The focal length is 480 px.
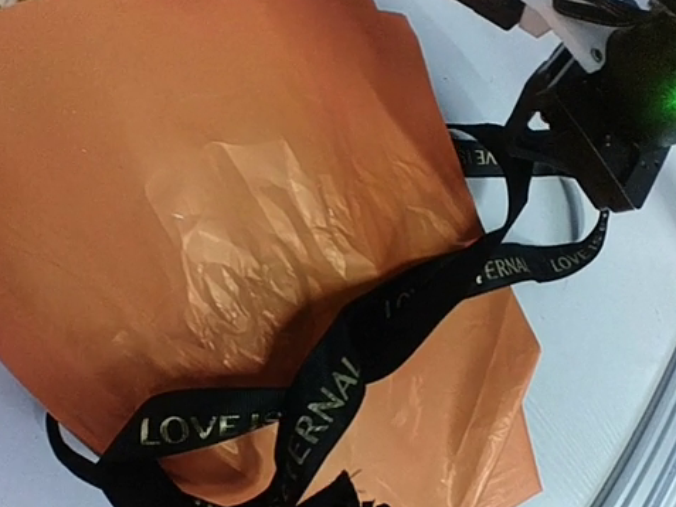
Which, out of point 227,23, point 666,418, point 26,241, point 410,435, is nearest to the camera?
point 26,241

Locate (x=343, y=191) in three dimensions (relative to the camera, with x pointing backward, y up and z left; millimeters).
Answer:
(-206, 26, -2)

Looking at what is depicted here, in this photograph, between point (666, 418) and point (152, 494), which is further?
point (666, 418)

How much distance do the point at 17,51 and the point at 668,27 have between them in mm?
223

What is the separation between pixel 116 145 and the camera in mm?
153

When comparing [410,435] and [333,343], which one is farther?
[410,435]

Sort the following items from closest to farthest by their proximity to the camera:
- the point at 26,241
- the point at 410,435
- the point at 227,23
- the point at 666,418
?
the point at 26,241, the point at 227,23, the point at 410,435, the point at 666,418

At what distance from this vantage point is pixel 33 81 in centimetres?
14.0

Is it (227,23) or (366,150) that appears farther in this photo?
(366,150)

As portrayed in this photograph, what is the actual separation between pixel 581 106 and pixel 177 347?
17.9cm

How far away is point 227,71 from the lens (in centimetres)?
17.4

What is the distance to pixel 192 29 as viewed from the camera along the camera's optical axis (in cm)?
16.6

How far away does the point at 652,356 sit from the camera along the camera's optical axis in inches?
13.59

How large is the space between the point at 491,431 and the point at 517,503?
0.235 ft

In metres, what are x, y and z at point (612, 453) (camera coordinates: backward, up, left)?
(-0.310, -0.155, -0.213)

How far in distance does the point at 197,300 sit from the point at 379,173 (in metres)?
0.10

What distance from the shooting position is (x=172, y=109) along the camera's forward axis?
162 millimetres

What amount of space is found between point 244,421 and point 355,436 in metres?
0.05

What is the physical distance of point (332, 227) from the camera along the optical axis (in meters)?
0.20

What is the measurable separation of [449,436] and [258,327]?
110 mm

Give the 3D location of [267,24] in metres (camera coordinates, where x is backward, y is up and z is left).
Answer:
(-0.187, 0.096, 0.031)

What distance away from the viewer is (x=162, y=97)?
16.0 centimetres

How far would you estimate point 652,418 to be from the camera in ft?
1.07
